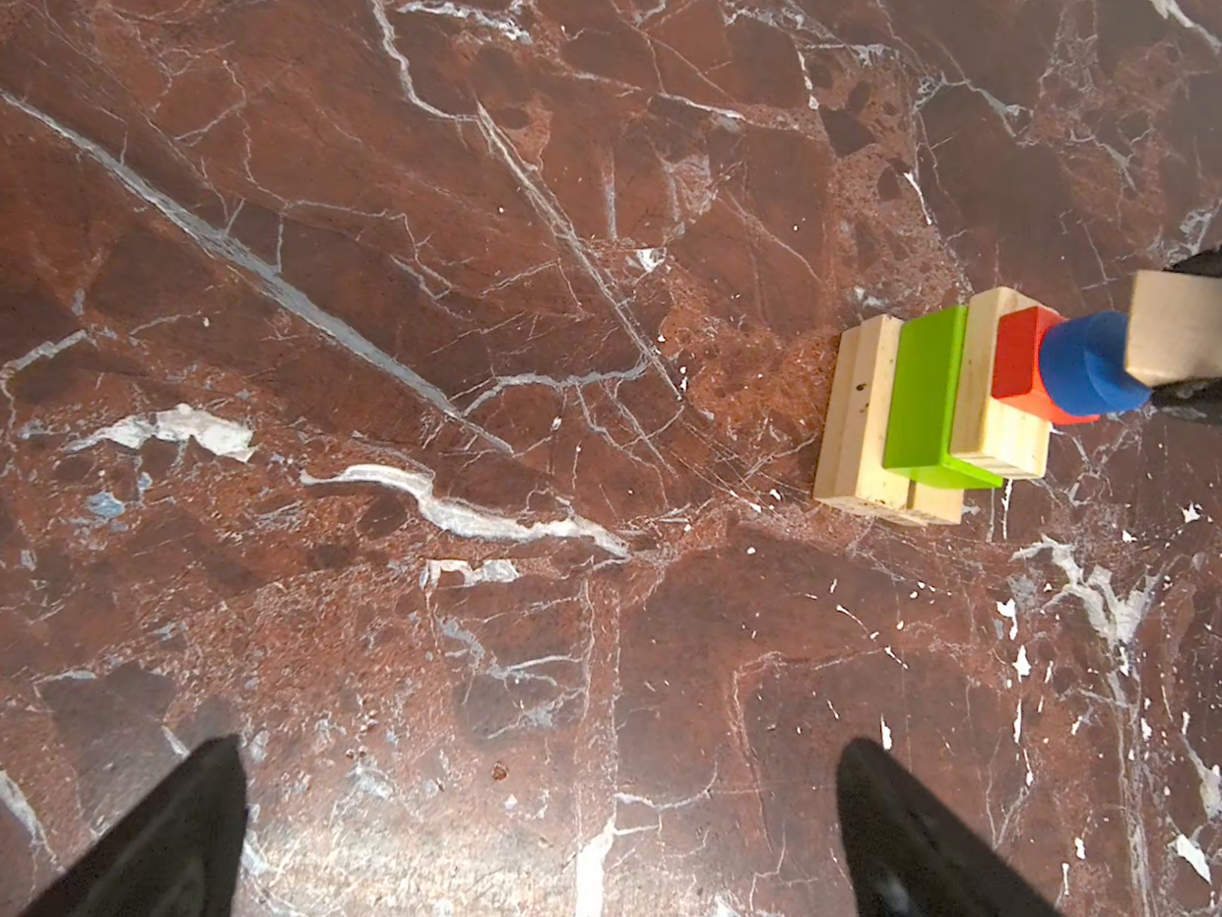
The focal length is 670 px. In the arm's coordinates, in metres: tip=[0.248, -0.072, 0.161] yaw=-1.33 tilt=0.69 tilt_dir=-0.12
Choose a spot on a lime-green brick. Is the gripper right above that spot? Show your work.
Lime-green brick: at (935, 334)
Where the gripper would land: (418, 631)
Offset right in the picture ≈ 0.193 m
Offset up in the picture ≈ 0.103 m
Picture right, in the arm's axes = (cos(yaw), sin(yaw)) = (cos(-1.33), sin(-1.33)) = (0.238, -0.971)
Picture up, in the arm's axes = (-sin(yaw), cos(yaw)) = (0.971, 0.238)
Move = offset right × picture right + offset up × picture up = 0.193 × (0.238, -0.971) + 0.103 × (0.971, 0.238) = (0.146, -0.163) m
New position = tip + move = (0.248, -0.072) + (0.146, -0.163) = (0.394, -0.235) m
Distance to move = √(0.146² + (-0.163)²) = 0.219 m
Lined up (within 0.02 m)? 0.219 ≥ 0.02, so no
